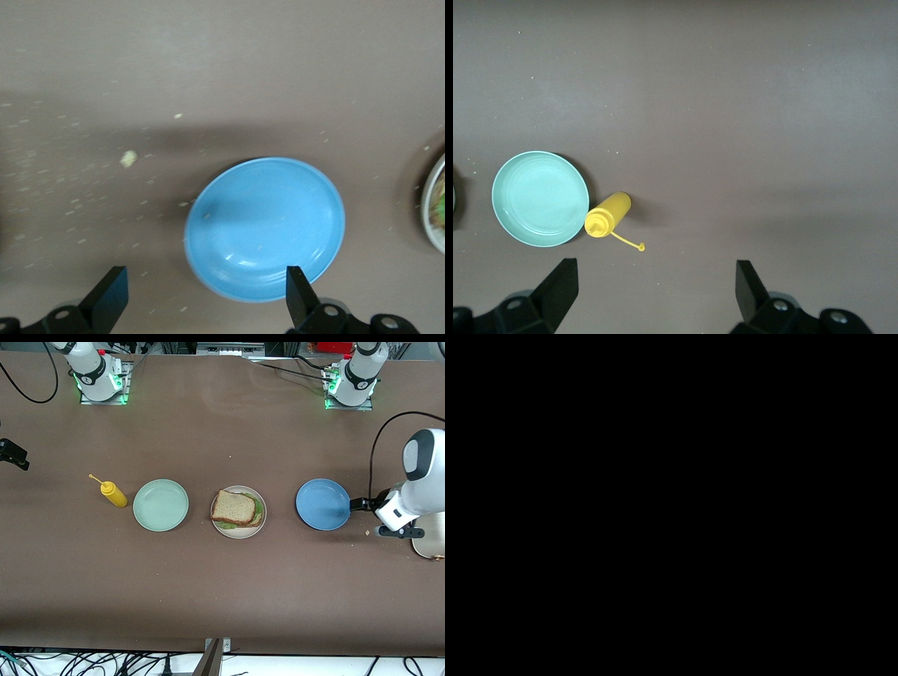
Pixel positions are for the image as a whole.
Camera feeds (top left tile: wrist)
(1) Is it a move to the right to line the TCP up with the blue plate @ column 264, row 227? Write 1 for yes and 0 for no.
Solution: 1
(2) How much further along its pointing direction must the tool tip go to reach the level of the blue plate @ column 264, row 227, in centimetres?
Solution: approx. 18.3 centimetres
